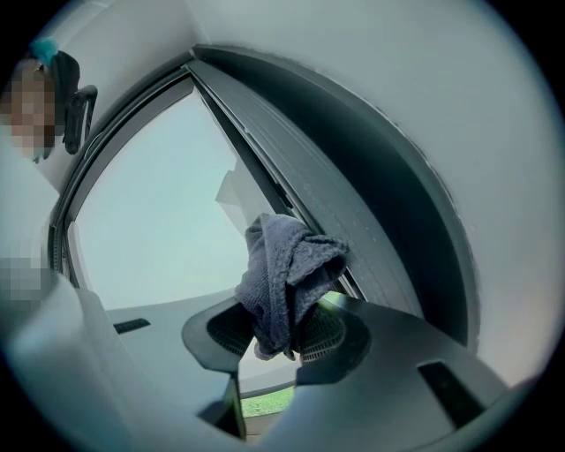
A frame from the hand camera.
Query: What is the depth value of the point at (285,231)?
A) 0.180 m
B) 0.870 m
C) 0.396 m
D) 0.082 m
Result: D) 0.082 m
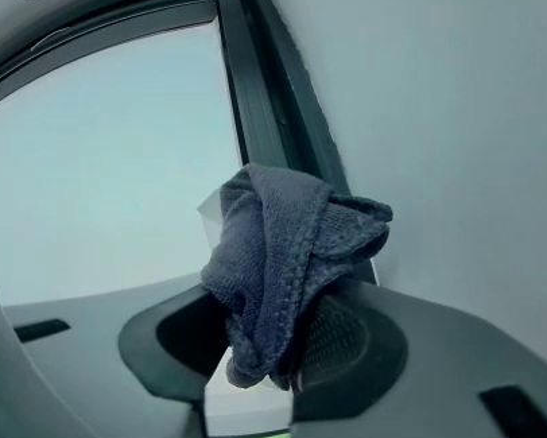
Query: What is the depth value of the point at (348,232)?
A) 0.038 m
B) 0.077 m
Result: B) 0.077 m
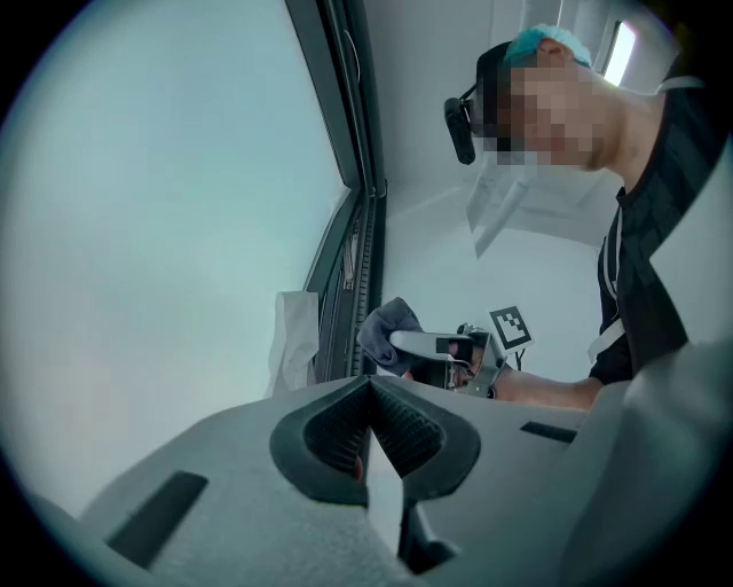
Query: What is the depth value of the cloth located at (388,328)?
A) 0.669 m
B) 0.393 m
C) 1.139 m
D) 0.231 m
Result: D) 0.231 m
